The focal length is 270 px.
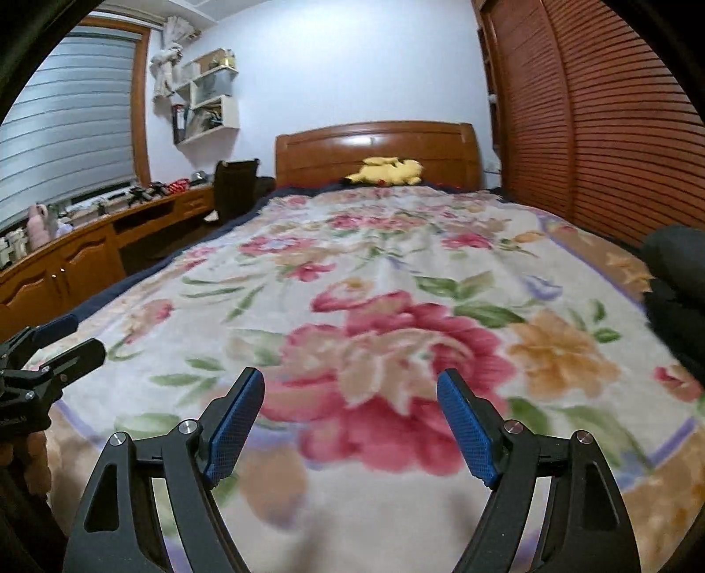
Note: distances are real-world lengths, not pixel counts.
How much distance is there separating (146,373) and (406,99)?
2.063 metres

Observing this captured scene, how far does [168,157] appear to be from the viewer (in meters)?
1.570

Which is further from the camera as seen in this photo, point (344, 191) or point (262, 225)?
point (344, 191)

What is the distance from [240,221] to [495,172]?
68.56 inches

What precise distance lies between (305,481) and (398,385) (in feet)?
0.429

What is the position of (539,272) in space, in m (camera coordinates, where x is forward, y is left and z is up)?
(0.432, -0.360, 0.053)

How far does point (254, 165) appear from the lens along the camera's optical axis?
144.5 cm

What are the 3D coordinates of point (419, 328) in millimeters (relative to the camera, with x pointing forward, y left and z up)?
(343, -86, -36)

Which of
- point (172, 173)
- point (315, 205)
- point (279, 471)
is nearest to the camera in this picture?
point (279, 471)

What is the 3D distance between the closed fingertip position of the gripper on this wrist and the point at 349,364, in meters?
0.172

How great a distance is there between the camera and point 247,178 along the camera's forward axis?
1.420 meters

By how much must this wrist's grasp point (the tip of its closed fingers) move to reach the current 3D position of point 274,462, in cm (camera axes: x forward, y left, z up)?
(6.0, 6.5, -9.6)

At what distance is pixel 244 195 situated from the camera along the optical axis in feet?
4.715

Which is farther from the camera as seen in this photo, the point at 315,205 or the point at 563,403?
the point at 315,205

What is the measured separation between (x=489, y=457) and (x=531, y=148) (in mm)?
1397

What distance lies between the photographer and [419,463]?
0.585 feet

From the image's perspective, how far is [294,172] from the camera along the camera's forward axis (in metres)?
1.779

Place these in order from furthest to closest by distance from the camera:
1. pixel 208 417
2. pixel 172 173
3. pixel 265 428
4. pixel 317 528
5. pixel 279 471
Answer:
pixel 172 173 → pixel 265 428 → pixel 279 471 → pixel 317 528 → pixel 208 417

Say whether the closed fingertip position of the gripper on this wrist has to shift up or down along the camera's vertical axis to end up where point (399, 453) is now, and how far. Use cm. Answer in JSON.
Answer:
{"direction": "down", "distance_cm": 8.5}

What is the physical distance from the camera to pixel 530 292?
1.256 ft

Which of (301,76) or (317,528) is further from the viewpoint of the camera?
(301,76)

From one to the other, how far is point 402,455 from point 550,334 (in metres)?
0.247

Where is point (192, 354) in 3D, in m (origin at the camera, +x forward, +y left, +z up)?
(0.334, 0.225, -0.076)

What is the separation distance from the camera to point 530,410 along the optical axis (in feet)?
0.619

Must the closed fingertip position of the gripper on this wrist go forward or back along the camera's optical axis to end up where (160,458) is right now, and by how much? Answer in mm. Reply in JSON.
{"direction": "back", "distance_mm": 73}

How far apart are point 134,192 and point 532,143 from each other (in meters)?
2.215

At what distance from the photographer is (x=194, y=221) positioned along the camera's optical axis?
1.588m
